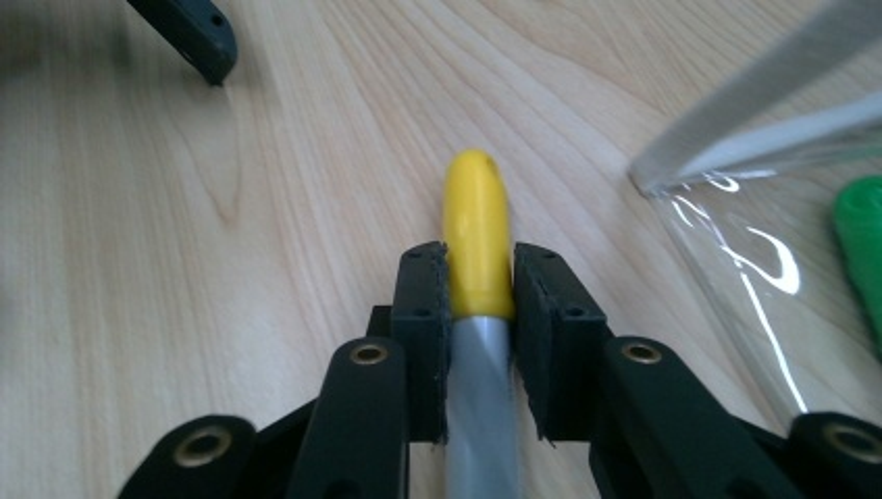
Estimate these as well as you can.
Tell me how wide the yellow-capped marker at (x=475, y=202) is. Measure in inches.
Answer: 0.5 inches
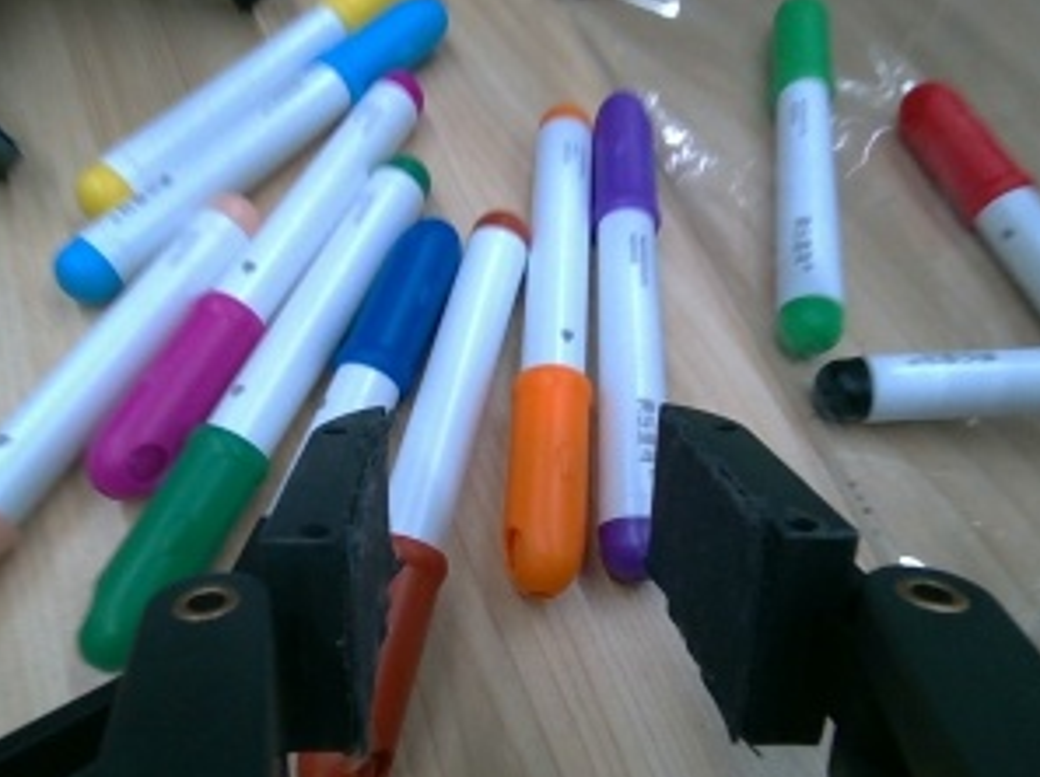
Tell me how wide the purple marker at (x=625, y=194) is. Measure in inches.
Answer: 0.5 inches
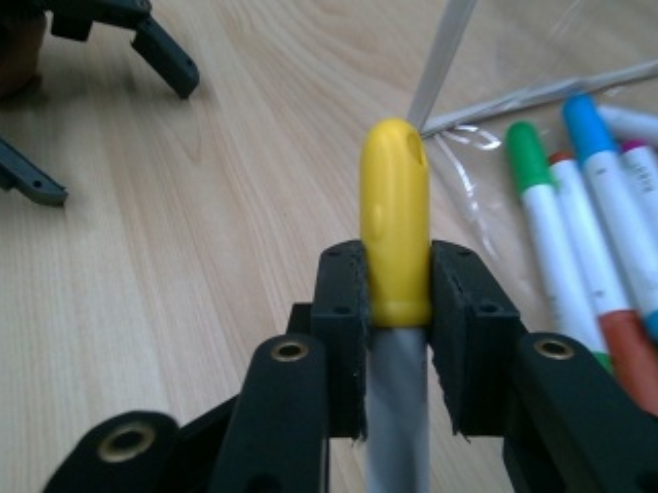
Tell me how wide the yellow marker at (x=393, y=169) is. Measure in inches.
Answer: 0.6 inches
